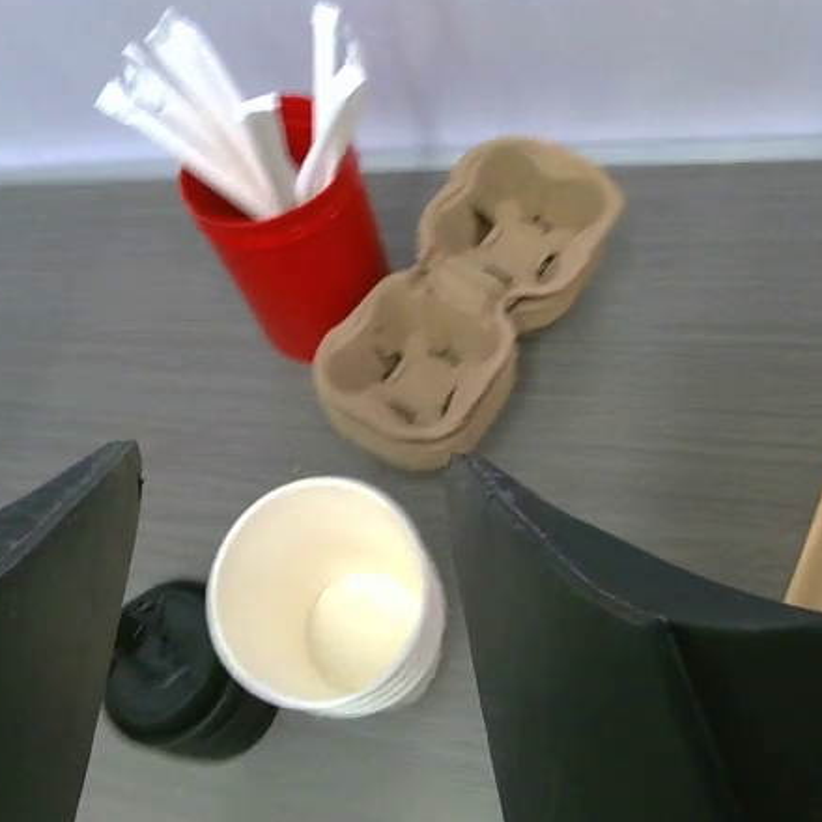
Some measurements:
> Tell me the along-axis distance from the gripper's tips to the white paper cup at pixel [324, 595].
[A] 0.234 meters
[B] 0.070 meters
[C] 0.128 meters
[B] 0.070 meters
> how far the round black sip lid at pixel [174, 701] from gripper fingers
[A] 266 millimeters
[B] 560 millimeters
[A] 266 millimeters
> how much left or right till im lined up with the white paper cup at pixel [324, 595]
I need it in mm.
Right 13 millimeters.
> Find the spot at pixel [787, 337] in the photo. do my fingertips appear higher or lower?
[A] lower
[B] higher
[A] lower
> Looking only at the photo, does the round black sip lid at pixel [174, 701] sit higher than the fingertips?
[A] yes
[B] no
[B] no
